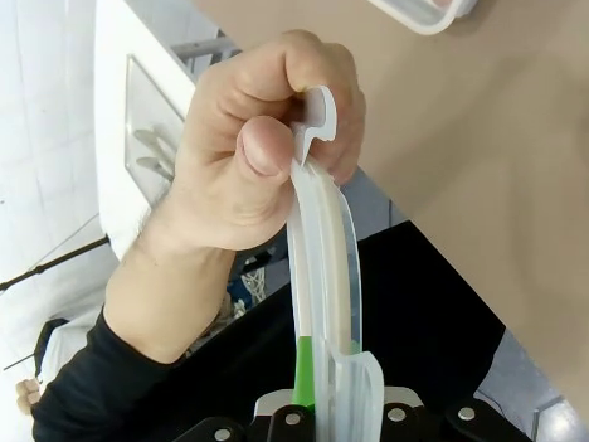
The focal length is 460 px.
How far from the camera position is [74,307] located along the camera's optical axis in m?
2.625

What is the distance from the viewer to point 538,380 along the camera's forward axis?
1.497 m

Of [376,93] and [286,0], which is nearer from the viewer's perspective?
[376,93]

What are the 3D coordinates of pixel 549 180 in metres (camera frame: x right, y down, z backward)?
(0.253, -0.042, -0.404)

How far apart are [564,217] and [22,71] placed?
5.667 feet

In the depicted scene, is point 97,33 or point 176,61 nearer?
point 176,61

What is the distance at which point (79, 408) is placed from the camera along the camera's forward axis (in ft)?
1.465

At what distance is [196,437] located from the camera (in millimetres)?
98

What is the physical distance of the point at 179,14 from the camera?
70.93 inches

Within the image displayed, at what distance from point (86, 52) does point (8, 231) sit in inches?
36.81

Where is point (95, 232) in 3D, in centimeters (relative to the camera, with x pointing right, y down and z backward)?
(-108.1, 5.4, -231.3)

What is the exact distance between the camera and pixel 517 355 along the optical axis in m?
1.535

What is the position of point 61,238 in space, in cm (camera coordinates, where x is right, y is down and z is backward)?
(-121.5, 8.2, -216.1)

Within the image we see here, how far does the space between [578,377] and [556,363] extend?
1.31 inches

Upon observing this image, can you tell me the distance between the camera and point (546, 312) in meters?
0.455

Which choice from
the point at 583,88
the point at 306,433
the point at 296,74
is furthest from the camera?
the point at 583,88

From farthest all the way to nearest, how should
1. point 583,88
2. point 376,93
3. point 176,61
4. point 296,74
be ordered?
1. point 176,61
2. point 376,93
3. point 583,88
4. point 296,74

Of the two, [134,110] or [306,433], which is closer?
[306,433]

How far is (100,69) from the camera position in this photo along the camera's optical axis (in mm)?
1192

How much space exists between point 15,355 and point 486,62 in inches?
120.21

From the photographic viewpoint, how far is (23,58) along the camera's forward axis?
4.561ft

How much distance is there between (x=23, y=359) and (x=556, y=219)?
10.223ft

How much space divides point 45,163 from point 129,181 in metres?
0.775
